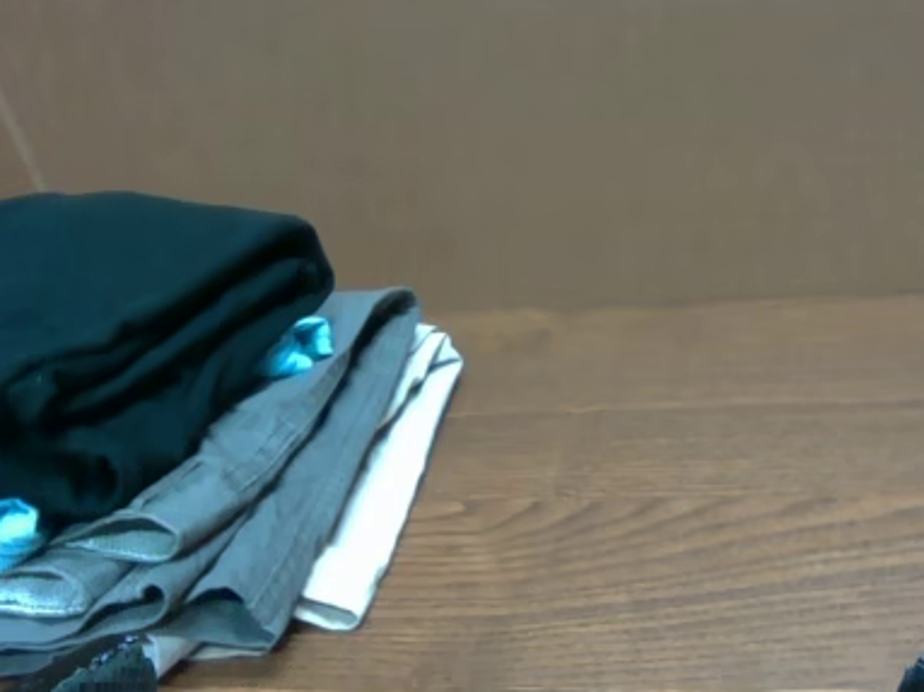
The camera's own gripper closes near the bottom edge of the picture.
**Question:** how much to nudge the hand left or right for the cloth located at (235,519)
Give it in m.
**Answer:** left 0.122 metres

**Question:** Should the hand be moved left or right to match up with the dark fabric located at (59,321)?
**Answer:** left

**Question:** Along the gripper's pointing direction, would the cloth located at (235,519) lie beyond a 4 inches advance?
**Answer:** yes

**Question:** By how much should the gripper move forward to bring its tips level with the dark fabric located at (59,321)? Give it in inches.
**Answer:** 9.0 inches

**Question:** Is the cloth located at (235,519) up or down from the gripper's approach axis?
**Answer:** down

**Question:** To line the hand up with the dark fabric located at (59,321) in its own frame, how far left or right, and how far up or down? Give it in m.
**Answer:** left 0.193 metres / down 0.037 metres

